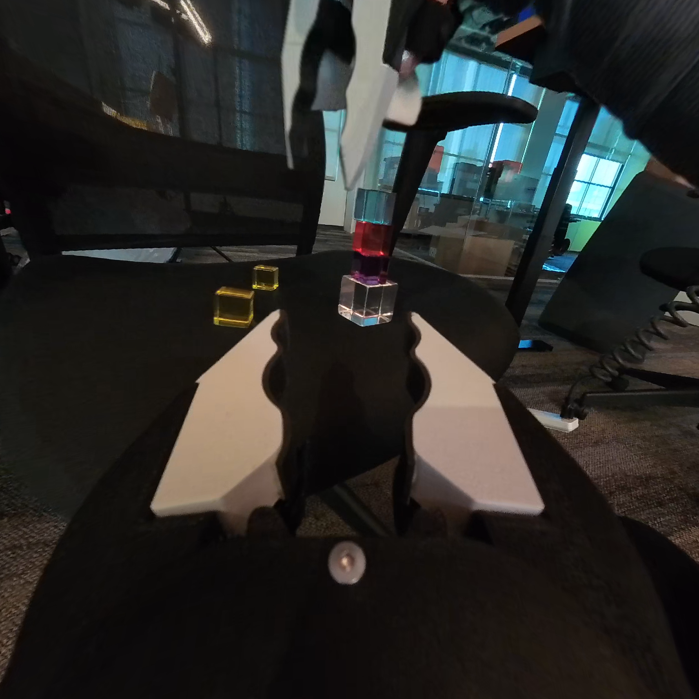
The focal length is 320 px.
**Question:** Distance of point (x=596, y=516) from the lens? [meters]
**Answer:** Around 0.061 meters

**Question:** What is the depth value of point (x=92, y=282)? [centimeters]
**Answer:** Around 28.0 centimeters

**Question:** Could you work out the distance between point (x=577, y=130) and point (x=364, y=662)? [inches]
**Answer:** Around 60.0 inches

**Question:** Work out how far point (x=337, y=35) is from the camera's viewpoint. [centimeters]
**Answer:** Around 19.8 centimeters

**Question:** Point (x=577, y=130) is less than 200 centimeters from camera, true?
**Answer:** Yep

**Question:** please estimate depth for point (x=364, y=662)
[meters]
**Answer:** Around 0.041 meters

